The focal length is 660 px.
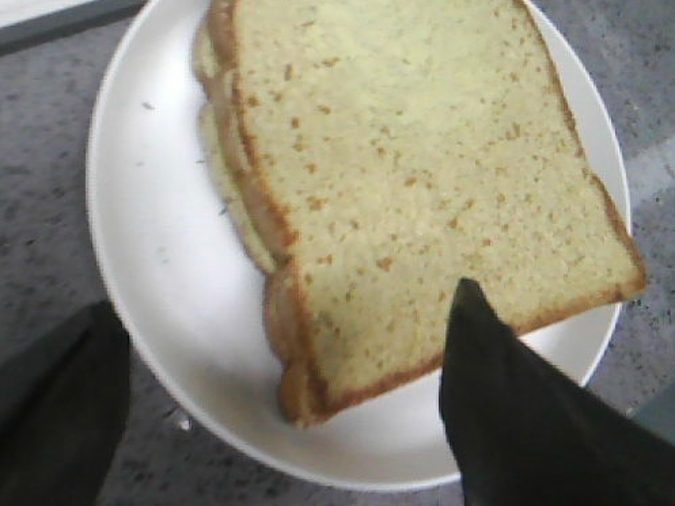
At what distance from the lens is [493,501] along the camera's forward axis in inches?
3.80

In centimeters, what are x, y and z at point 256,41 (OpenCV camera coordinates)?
(-2.3, -5.9, 18.2)

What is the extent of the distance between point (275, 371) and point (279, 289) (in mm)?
35

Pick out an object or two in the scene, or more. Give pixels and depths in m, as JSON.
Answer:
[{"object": "bread", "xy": [413, 139], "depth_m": 0.193}, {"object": "plate", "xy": [160, 247], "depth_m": 0.200}]

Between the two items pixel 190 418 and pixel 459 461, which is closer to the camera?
pixel 459 461

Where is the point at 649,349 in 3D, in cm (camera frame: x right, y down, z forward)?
(11.7, 3.6, 26.1)

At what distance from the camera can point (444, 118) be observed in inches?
7.81

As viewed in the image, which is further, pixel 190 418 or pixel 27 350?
pixel 190 418

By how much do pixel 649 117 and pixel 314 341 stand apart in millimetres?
194

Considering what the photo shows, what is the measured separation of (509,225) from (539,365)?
0.367 ft

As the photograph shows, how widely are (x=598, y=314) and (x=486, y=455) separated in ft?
0.480

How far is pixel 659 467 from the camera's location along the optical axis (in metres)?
0.073

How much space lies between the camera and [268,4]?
0.608 feet

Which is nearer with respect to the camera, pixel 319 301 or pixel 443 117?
pixel 319 301

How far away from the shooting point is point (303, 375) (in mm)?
171

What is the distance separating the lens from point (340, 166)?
182mm

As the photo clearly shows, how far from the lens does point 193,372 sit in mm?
187

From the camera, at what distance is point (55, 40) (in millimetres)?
203
